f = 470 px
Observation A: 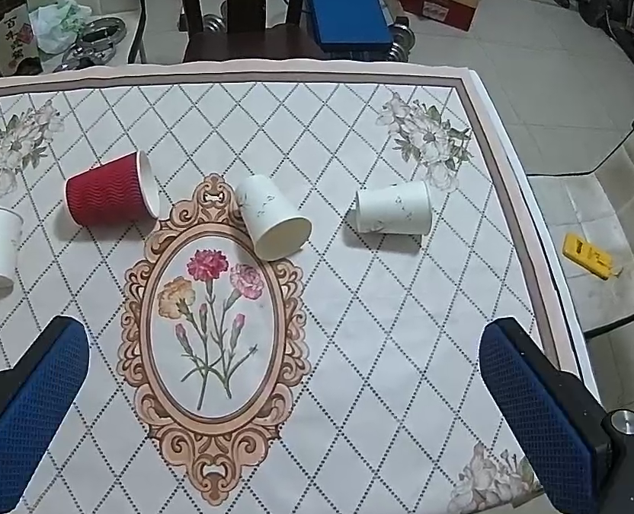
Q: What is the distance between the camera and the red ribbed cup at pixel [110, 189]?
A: About 508 millimetres.
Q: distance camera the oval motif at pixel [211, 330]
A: About 521 millimetres.
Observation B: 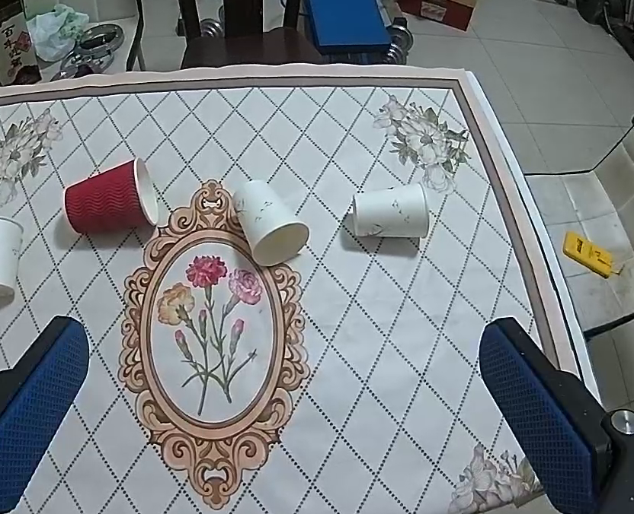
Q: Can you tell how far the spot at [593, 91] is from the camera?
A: About 1963 millimetres.
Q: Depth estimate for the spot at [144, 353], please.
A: About 504 millimetres.
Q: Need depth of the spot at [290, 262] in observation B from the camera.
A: About 578 millimetres.
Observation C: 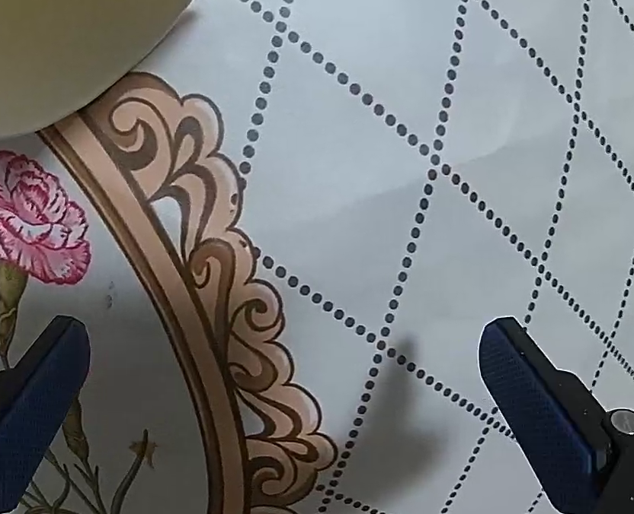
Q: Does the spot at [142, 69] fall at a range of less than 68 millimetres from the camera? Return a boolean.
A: False
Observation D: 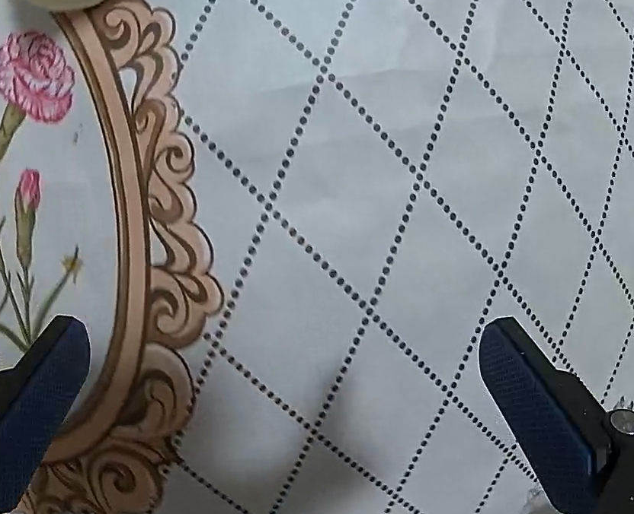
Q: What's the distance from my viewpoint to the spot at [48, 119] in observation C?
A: About 104 millimetres.
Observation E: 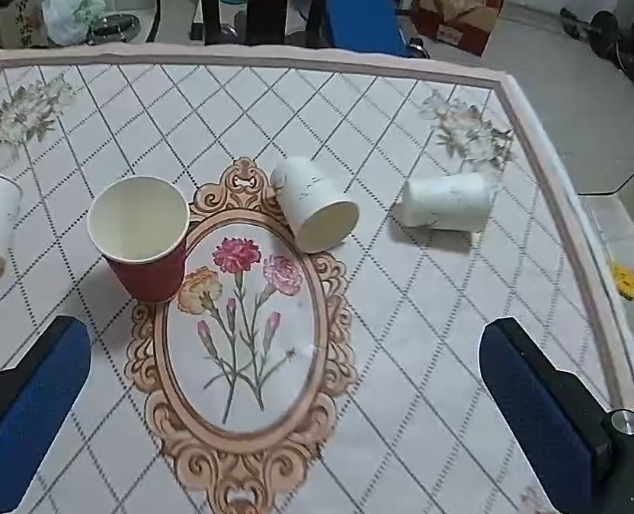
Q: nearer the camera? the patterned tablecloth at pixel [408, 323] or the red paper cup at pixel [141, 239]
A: The red paper cup.
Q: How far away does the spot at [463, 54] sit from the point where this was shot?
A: About 2043 millimetres.
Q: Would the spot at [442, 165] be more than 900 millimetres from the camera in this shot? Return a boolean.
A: False
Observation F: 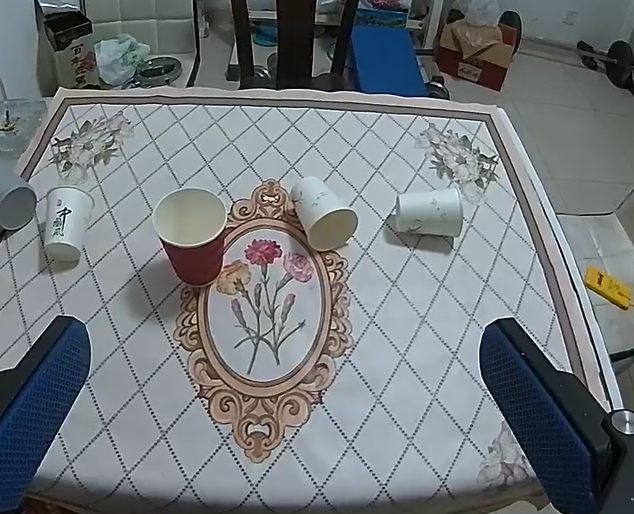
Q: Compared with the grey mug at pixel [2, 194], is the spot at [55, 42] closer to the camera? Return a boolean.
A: False
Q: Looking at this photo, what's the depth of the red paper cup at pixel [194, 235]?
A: About 524 millimetres.
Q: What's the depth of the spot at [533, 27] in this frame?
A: About 2429 millimetres.
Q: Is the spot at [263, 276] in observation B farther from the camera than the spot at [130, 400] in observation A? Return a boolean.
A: True
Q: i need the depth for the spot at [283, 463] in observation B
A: About 465 millimetres.
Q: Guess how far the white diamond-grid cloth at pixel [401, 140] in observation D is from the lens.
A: About 208 millimetres.
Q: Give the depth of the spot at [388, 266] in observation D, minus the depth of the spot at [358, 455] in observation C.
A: 52 millimetres.
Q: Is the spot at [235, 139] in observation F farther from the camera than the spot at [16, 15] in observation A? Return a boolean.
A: False
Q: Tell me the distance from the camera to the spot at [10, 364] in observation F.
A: About 488 millimetres.
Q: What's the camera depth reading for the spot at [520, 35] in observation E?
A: About 2304 millimetres.
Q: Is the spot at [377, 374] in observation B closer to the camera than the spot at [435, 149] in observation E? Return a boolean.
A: True
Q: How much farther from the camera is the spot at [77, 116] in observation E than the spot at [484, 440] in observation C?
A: 377 millimetres.
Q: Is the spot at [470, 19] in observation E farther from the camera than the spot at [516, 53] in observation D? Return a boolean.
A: True
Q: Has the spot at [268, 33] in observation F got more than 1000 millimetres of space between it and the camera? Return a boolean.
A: True
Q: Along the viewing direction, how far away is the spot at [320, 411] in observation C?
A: About 154 millimetres.
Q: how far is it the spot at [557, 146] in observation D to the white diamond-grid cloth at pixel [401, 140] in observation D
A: About 92 millimetres.
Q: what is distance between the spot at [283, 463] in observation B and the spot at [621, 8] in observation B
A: About 3145 millimetres.
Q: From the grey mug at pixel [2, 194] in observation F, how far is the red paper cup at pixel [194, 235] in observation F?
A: About 307 millimetres.
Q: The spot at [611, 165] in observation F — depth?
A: About 1960 millimetres.
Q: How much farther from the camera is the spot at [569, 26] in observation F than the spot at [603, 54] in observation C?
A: 2256 millimetres.
